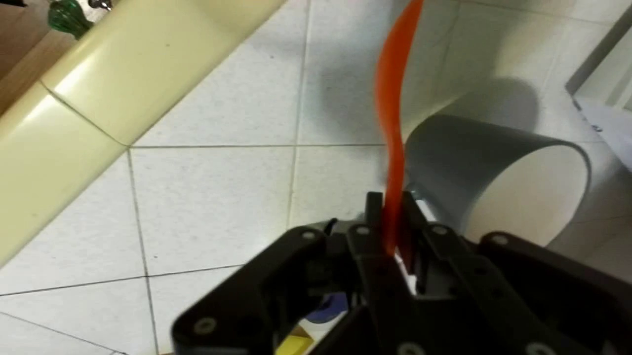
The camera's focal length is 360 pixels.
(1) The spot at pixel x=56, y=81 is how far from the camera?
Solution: 0.193 m, roughly.
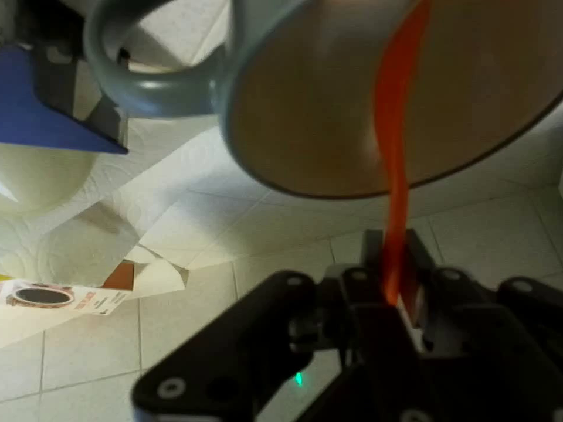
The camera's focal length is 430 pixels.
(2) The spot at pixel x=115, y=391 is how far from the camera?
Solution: 0.450 m, roughly.
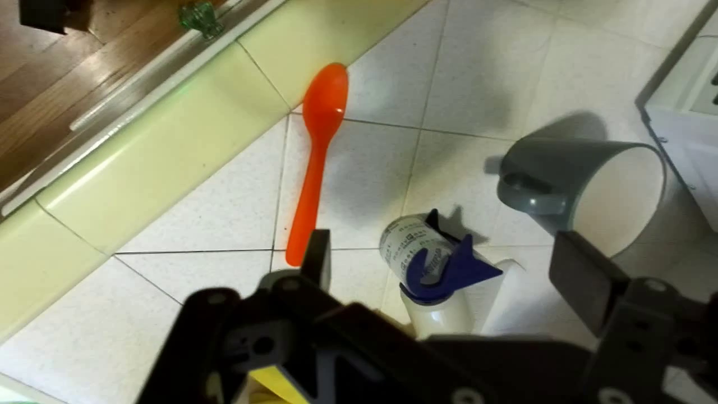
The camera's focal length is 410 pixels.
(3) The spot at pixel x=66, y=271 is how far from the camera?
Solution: 0.261 m, roughly.
